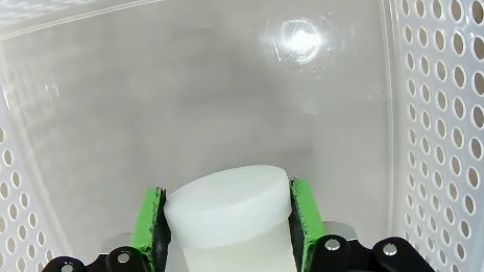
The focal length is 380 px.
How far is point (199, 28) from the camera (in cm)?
15.9
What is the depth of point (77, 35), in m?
0.160
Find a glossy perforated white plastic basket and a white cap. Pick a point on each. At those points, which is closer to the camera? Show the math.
Glossy perforated white plastic basket: at (319, 33), depth ≈ 16.0 cm
White cap: at (234, 205), depth ≈ 12.9 cm
Comparison: 12.9 < 16.0
Closer: white cap
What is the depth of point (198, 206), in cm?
13.2
